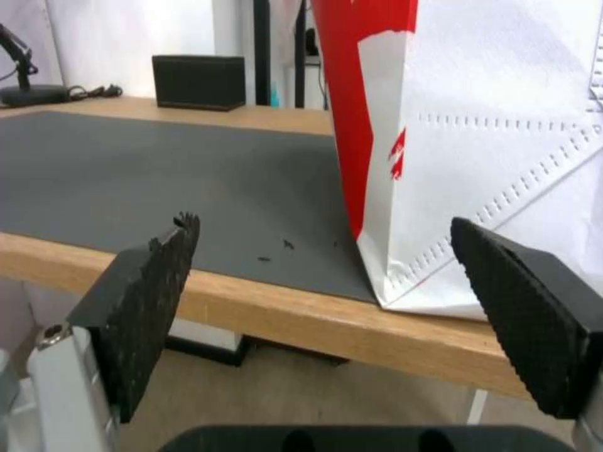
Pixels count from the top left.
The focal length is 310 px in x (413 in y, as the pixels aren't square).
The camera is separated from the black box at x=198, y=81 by 74.9 cm.
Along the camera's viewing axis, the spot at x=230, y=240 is 28.8 cm out.
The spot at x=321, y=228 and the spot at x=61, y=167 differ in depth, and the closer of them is the spot at x=321, y=228.
